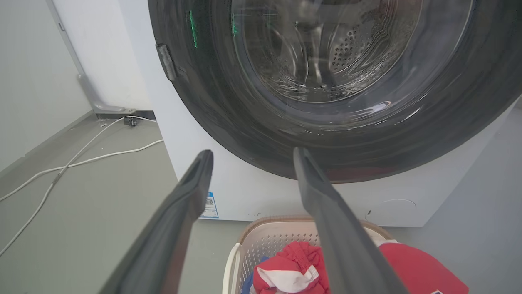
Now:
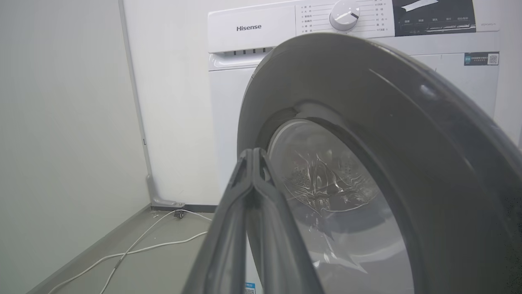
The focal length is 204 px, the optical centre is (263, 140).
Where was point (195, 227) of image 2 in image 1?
[150, 135]
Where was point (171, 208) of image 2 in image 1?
[119, 114]
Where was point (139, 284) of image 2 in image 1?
[83, 198]
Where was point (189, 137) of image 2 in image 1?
[121, 16]
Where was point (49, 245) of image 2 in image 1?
out of view
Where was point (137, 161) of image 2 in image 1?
[57, 54]
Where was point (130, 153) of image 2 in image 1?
[42, 42]
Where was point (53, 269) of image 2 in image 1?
out of view
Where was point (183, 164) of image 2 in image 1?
[122, 57]
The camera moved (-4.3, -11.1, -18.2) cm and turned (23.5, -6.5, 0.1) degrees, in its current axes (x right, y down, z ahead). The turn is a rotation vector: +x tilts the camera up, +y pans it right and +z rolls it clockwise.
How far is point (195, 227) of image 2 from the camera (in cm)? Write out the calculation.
Match in image 1: (150, 135)
Lens distortion: small
Without the rotation = (150, 135) rotated by (-23.5, 6.5, -0.1) degrees = (172, 221)
Disparity in x = 172 − 195 = -23 px
Pixels from centre = 172 − 263 = -91 px
Depth = (focal length × move right − pixels from centre × move ahead) ÷ disparity = (204 × (-4.3) − (-91) × (-18.2)) ÷ (-23) = (-877.2 − 1656.2) ÷ (-23) = -2533.4 ÷ (-23) = 110.1 cm
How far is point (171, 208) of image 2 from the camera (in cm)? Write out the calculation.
Match in image 1: (119, 114)
Lens distortion: small
Without the rotation = (119, 114) rotated by (-23.5, 6.5, -0.1) degrees = (147, 199)
Disparity in x = 147 − 171 = -24 px
Pixels from centre = 147 − 263 = -116 px
Depth = (focal length × move right − pixels from centre × move ahead) ÷ disparity = (204 × (-4.3) − (-116) × (-18.2)) ÷ (-24) = (-877.2 − 2111.2) ÷ (-24) = -2988.4 ÷ (-24) = 124.5 cm
